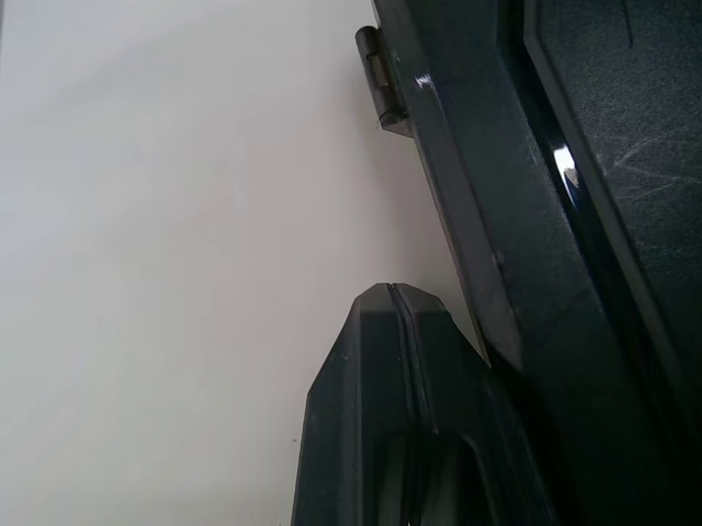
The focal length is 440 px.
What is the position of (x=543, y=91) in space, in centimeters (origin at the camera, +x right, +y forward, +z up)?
(3.1, 6.9, 2.8)

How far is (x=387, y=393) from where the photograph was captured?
6.2 cm

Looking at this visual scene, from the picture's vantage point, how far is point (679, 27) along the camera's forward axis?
65mm

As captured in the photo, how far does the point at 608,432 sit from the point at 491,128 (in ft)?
0.161

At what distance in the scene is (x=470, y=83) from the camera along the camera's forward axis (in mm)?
73

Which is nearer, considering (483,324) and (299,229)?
(483,324)

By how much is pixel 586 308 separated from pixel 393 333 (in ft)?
0.095

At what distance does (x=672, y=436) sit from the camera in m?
0.058

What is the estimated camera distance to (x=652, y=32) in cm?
6.6

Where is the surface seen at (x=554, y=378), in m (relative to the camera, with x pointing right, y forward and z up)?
(0.030, 0.063, -0.017)

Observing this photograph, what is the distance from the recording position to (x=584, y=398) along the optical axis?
61 millimetres

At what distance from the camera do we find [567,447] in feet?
0.201

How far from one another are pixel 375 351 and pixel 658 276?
0.137ft

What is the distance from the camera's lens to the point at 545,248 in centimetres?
6.5

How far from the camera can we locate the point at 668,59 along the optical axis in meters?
0.065

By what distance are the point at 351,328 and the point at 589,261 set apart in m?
0.038

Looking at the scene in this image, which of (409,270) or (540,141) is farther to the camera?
(409,270)

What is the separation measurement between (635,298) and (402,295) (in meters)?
0.038

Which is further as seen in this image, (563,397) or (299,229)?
(299,229)

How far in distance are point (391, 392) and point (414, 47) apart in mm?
62

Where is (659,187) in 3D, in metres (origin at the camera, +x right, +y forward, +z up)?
(0.045, 0.062, 0.011)
